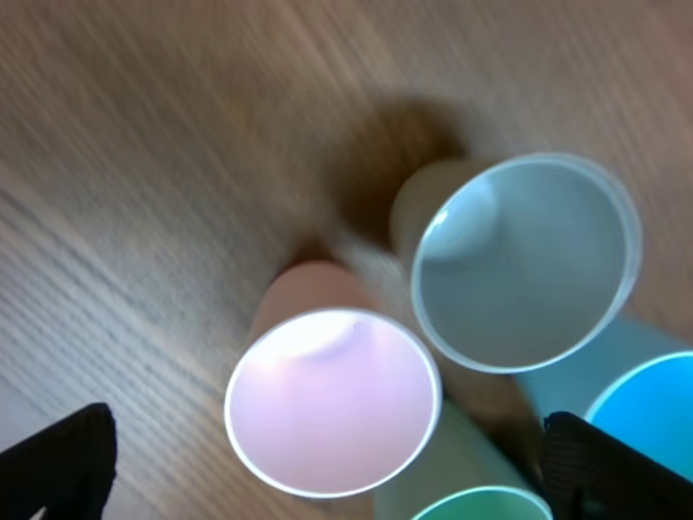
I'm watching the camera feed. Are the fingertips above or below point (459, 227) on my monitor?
In the image, the fingertips are below point (459, 227).
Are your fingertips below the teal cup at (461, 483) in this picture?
No.
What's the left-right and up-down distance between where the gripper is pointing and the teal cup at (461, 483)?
5.2 cm to the right and 8.9 cm down should do it.
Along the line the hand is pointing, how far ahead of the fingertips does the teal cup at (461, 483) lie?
Something like 5.7 cm.
